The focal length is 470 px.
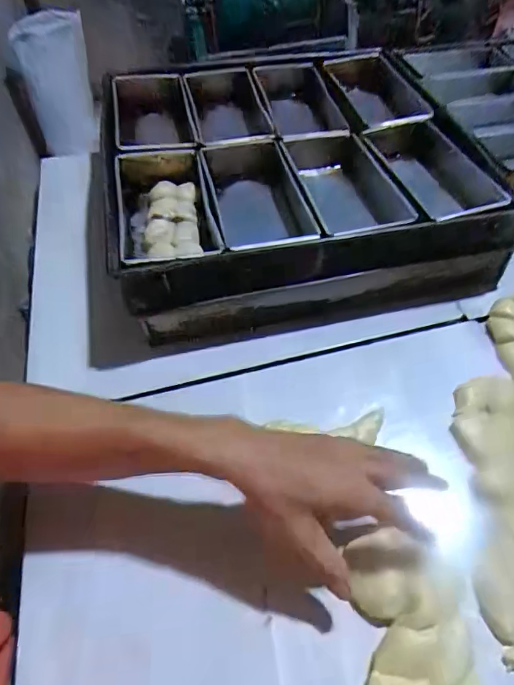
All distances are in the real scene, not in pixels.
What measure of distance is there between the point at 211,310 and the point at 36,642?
319 millimetres

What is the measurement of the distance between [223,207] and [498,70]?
641 mm

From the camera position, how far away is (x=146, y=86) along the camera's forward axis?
2.332 ft

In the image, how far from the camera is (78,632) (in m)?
0.386

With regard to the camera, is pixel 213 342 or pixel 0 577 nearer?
pixel 0 577

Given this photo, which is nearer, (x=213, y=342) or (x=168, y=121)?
(x=213, y=342)

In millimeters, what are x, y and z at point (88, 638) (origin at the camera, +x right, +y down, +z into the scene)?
(-132, 233, 385)

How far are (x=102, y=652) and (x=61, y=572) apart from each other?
70 mm

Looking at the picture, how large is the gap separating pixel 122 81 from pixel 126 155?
212mm

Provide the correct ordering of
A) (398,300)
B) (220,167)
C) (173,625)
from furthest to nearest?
1. (220,167)
2. (398,300)
3. (173,625)

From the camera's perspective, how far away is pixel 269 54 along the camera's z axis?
0.702m

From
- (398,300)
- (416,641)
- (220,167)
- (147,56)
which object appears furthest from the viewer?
(147,56)

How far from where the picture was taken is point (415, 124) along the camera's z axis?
24.41 inches

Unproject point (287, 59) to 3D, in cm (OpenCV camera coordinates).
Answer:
(5.1, -45.5, 73.1)

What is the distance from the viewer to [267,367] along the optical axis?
0.514 metres

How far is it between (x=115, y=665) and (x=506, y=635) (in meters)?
0.301

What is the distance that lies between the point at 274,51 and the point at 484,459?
64.1 cm

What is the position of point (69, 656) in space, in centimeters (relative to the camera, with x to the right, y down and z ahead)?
(-14.5, 24.4, 38.1)

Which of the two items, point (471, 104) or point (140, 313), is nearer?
point (140, 313)

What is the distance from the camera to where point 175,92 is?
2.362 feet

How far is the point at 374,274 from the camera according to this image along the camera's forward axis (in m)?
0.511

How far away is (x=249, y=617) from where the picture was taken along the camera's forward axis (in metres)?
0.373

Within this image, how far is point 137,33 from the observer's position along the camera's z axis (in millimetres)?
706
